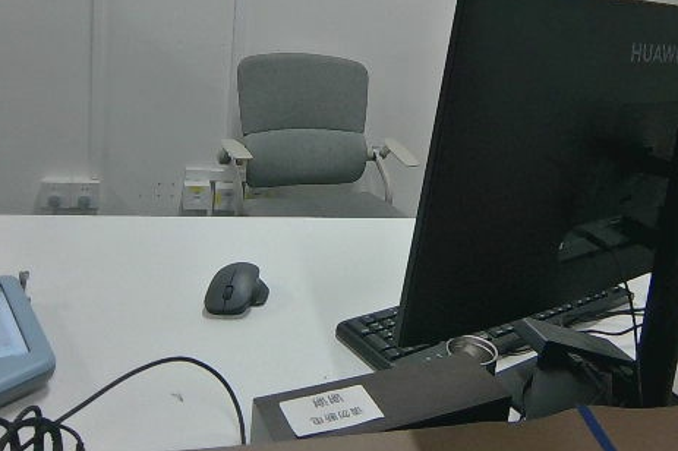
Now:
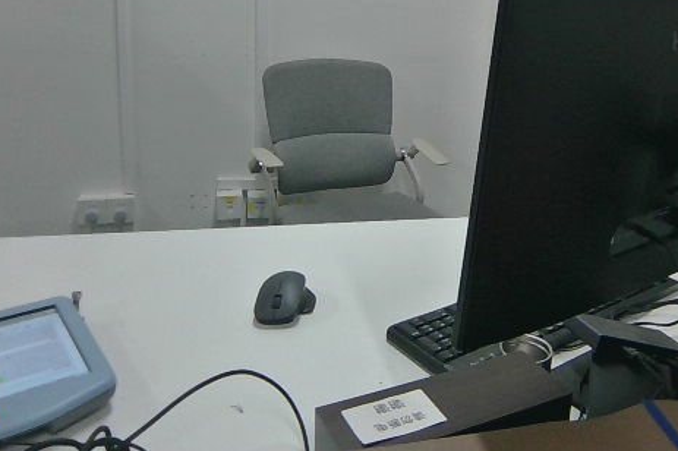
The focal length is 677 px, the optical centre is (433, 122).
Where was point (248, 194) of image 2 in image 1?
[216, 185]
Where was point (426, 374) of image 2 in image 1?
[370, 370]
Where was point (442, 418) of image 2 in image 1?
[380, 414]
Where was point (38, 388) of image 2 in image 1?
out of view
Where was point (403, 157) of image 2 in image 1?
[374, 156]
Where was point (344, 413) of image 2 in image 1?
[282, 405]
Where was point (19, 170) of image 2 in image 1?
out of view
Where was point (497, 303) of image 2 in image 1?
[439, 302]
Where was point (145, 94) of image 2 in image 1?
[117, 78]
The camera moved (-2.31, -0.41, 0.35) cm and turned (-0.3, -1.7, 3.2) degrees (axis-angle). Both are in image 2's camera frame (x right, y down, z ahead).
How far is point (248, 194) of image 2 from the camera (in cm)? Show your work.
Match in image 1: (216, 185)
Lens distortion: small
Without the rotation = (216, 185) rotated by (0.3, 1.7, -3.2) degrees = (242, 192)
Disparity in x = 242 - 248 = -6 px, too small to triangulate
Depth by eye ≈ 237.1 cm
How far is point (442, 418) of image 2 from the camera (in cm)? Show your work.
Match in image 1: (380, 414)
Lens distortion: small
Without the rotation = (380, 414) rotated by (0.3, 1.7, -3.2) degrees = (416, 411)
Disparity in x = 416 - 442 = -26 px
Pixels from centre = 416 - 433 = -17 px
Depth = (focal length × move right - pixels from centre × move ahead) / disparity = (677 × (-2.31) - (-17) × 0.35) / (-26) = (-1563.87 - (-5.95)) / (-26) = -1557.92 / (-26) = 59.9 cm
